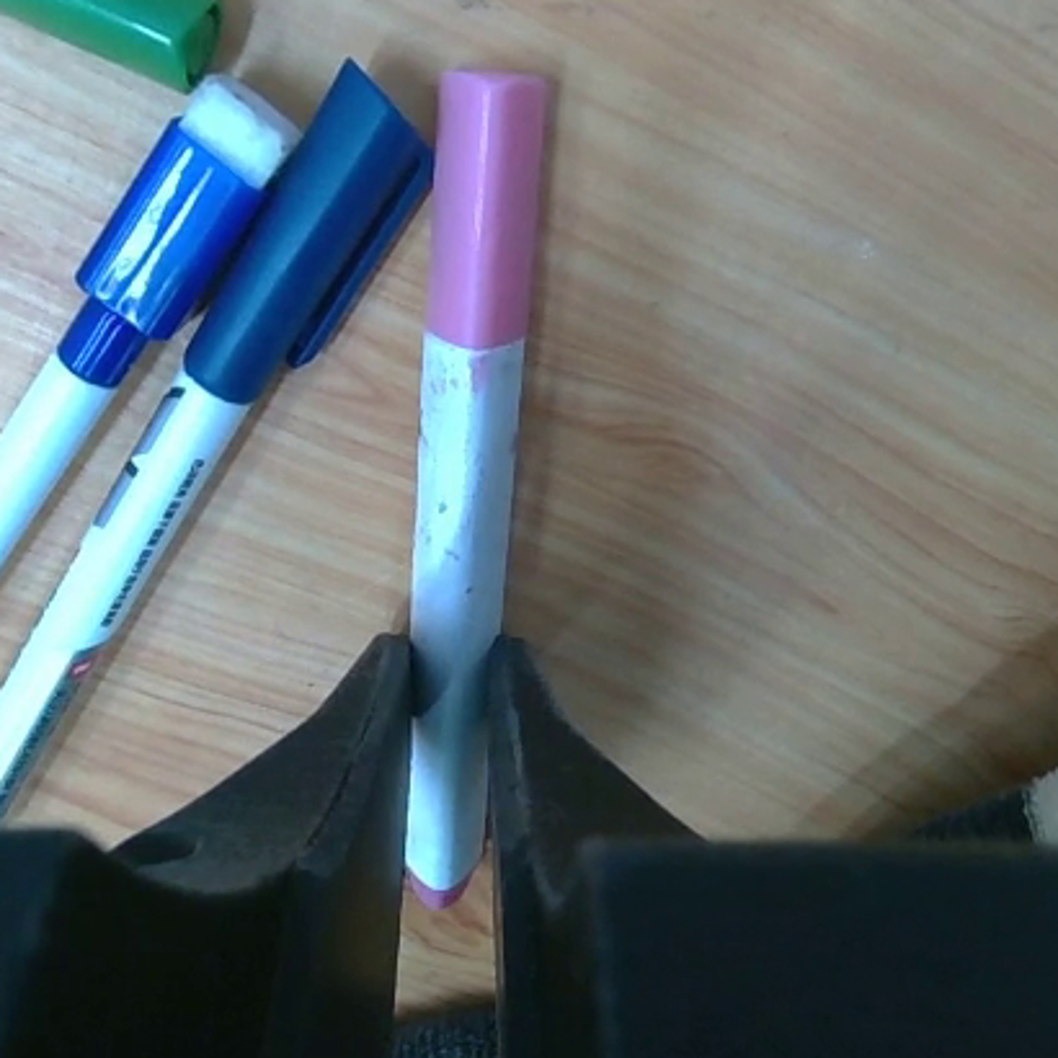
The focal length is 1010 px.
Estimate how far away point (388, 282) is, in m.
0.128
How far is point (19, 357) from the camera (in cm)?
13.4
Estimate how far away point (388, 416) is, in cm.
13.6
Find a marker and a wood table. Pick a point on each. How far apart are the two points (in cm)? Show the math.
Marker: at (460, 527), depth ~ 12.9 cm
Wood table: at (917, 305), depth ~ 12.7 cm
Gap across the image ~ 6.5 cm
Depth gap = 12.9 - 12.7 = 0.2 cm
Straight-line distance = sqrt(gap across the image**2 + depth gap**2) = sqrt(6.5**2 + 0.2**2) = 6.5 cm
